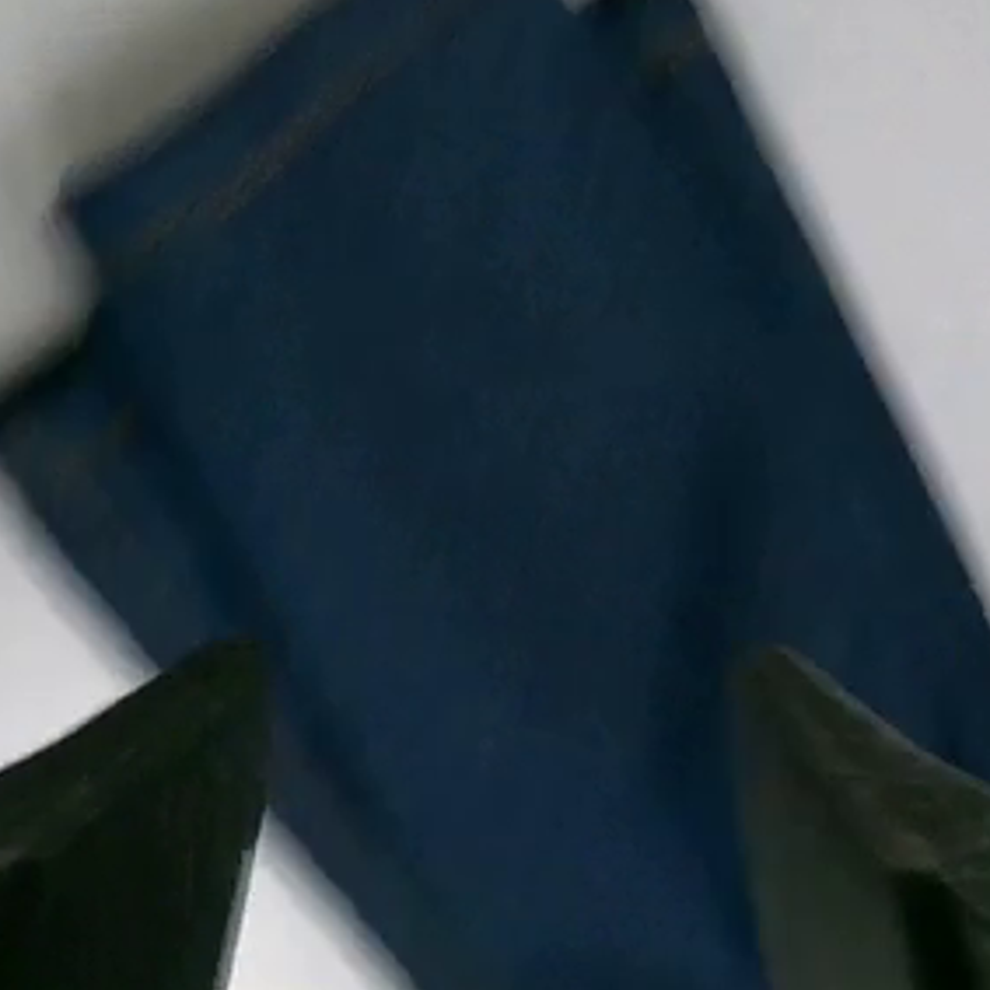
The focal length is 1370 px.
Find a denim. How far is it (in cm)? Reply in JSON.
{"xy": [460, 393], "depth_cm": 27.0}
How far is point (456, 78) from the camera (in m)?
0.247
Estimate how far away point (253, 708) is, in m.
0.148
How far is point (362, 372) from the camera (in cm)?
26.1
